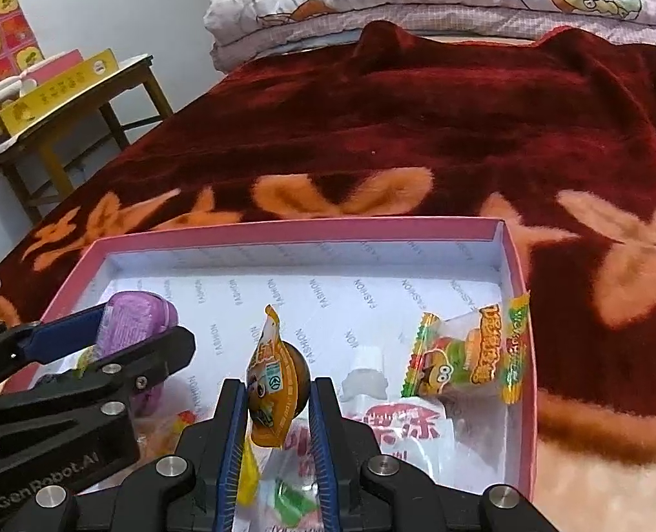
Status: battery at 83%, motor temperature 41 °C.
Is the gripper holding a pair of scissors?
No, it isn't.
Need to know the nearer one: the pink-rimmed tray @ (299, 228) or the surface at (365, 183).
pink-rimmed tray @ (299, 228)
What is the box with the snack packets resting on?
A patterned blanket.
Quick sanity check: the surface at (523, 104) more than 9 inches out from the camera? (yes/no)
yes
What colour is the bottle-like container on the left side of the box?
Purple.
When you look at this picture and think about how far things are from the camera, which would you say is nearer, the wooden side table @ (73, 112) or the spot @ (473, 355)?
spot @ (473, 355)
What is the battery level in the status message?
The battery level is 83%.
